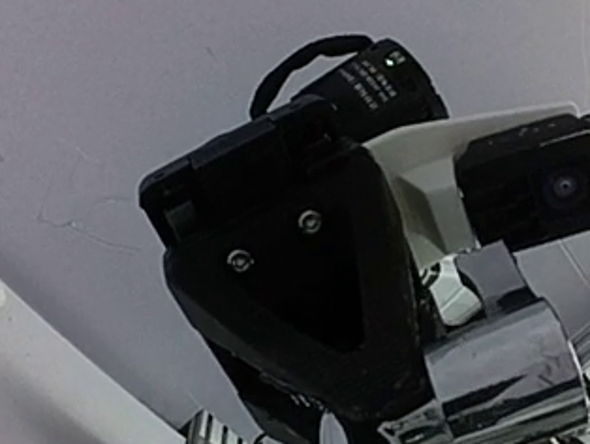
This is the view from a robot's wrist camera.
(1) Are the camera and pixel (453, 424) separated by more than 0.09m?
Solution: yep
(2) In terms of distance to the camera, which is greater: pixel (496, 46) or pixel (489, 174)?
Solution: pixel (496, 46)
(3) So how far away from us is pixel (504, 426) in this picture (meters)? No need to be exact.
Solution: 0.11m
(4) How much is the distance from pixel (466, 332) to pixel (504, 426) (meters)? No need to be exact.
Solution: 0.02m
(5) Need to know if pixel (510, 192) is further from the camera than pixel (466, 332).
Solution: yep
